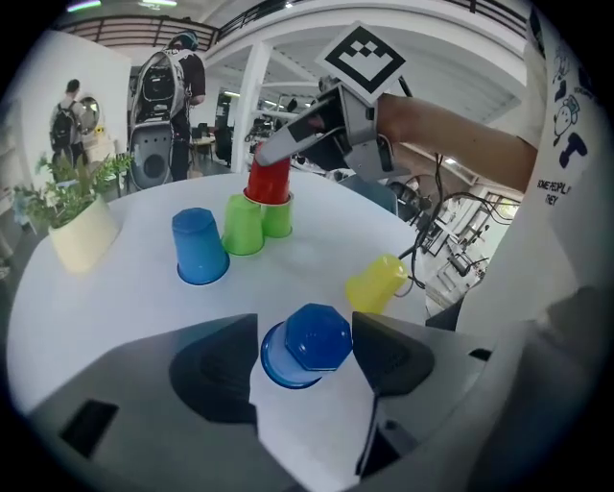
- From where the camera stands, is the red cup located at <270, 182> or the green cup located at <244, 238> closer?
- the red cup
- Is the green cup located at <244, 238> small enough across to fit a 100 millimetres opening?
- yes
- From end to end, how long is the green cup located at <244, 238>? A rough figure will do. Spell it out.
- eighty-eight millimetres
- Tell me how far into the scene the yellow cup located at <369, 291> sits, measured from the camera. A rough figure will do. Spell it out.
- one hundred seventy-nine millimetres
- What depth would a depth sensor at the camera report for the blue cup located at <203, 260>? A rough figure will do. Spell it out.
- one hundred forty-three millimetres
